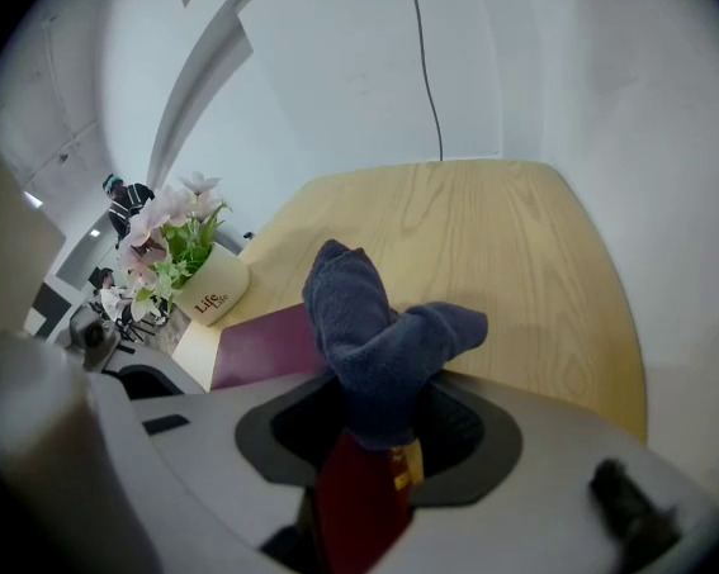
The camera depth at the dark blue cloth at pixel <383, 328> is 92 mm.
From the look of it, the surface at <554, 278> is 138 mm from the camera.
Ranking the surface at <254, 387> and the surface at <438, 240> by depth, the farther comes out as the surface at <438, 240>.
Measured from the camera, the surface at <329, 193> is 405 mm away.
The picture puts the surface at <531, 341> at a depth of 122 mm.
